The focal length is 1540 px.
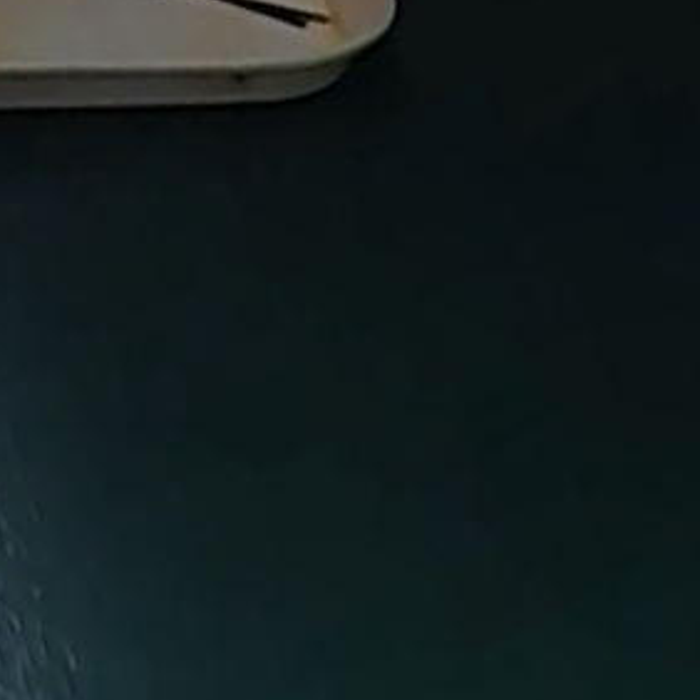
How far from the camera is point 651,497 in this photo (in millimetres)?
772

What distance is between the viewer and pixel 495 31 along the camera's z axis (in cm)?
84.1

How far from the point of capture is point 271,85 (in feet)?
1.513

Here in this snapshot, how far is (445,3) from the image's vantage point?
82.4 cm

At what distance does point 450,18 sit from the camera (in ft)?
2.752

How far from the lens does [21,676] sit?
0.296 meters

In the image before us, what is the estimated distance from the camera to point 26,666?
29.8 cm

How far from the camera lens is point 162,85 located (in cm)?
45.8
